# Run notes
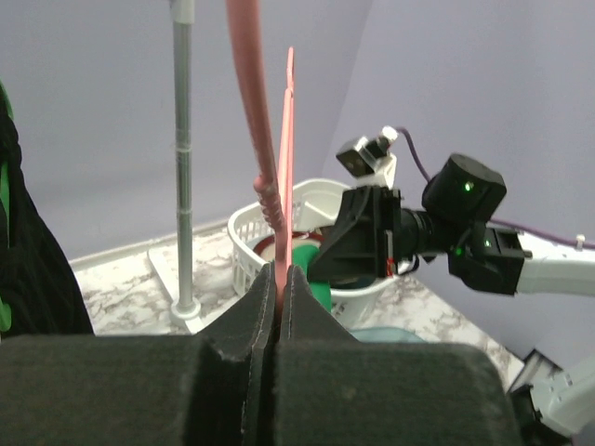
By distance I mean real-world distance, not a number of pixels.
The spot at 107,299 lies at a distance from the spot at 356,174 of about 54.9 cm.
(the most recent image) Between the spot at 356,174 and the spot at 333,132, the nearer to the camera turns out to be the spot at 356,174.
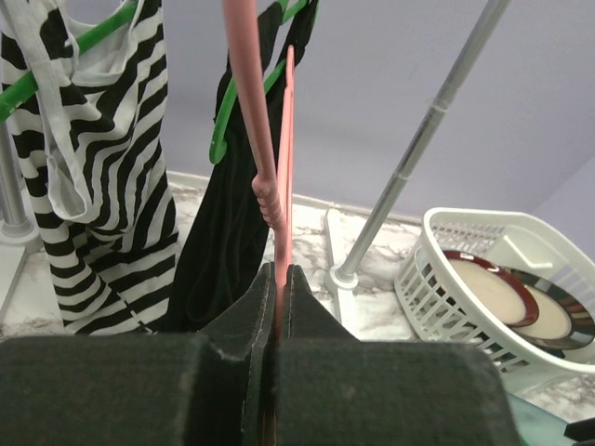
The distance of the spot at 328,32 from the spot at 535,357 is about 58.3 cm.
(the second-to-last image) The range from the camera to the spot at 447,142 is 86.4 cm.
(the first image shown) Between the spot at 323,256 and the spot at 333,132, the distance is 80.0 cm.
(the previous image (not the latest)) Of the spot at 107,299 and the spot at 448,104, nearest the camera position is the spot at 107,299.
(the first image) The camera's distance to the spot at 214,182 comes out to 90.1 cm.
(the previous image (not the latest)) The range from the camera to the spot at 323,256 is 36.9 cm.
